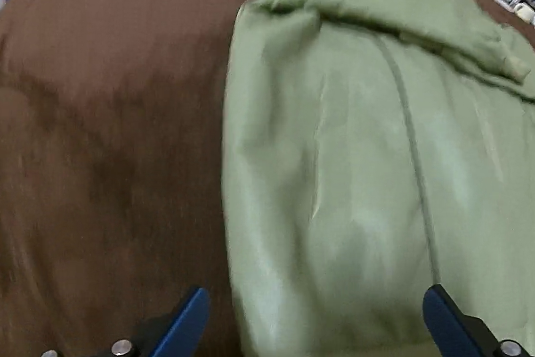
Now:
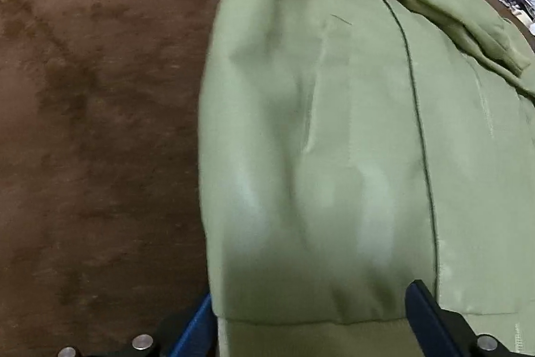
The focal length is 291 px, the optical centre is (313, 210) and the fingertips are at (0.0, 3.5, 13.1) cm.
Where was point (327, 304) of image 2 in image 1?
[338, 337]
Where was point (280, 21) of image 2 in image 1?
[280, 94]
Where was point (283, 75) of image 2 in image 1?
[288, 149]
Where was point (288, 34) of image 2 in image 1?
[289, 104]
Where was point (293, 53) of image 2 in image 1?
[295, 123]
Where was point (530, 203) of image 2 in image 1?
out of view
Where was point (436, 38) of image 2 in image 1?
[430, 72]
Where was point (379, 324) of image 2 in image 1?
[387, 350]
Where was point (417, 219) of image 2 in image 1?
[417, 255]
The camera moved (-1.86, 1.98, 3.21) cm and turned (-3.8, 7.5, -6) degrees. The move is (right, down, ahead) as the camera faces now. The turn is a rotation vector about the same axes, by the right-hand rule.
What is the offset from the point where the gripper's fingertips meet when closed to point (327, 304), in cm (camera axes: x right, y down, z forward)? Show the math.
Match in image 1: (338, 337)
Lens distortion: small
Without the rotation = (338, 337) rotated by (3.8, -7.5, 6) degrees = (288, 315)
Parallax in x = 288 - 327 = -39 px
Pixels from centre = 288 - 313 = -25 px
Depth = (focal length × move right - pixels from centre × move ahead) / parallax = (291 × (-1.86) - (-25) × 3.21) / (-39) = (-541.26 - (-80.25)) / (-39) = -461.01 / (-39) = 11.8 cm
Right of the camera ≈ 0.6 cm
Down from the camera ≈ 4.0 cm
From the fingertips = (right, down, depth) - fingertips = (0.6, 4.0, 11.8) - (0.0, 3.5, 13.1) = (0.6, 0.5, -1.3) cm
Would the fingertips close on that exact spot? yes
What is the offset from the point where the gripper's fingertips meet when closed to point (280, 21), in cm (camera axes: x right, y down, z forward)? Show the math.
Match in image 1: (280, 94)
Lens distortion: too large to triangulate
Estimated depth ≈ 14.8 cm
Right of the camera ≈ -2.0 cm
Down from the camera ≈ -11.4 cm
From the fingertips = (right, down, depth) - fingertips = (-2.0, -11.4, 14.8) - (0.0, 3.5, 13.1) = (-2.0, -14.9, 1.7) cm
Would the fingertips close on that exact spot? no
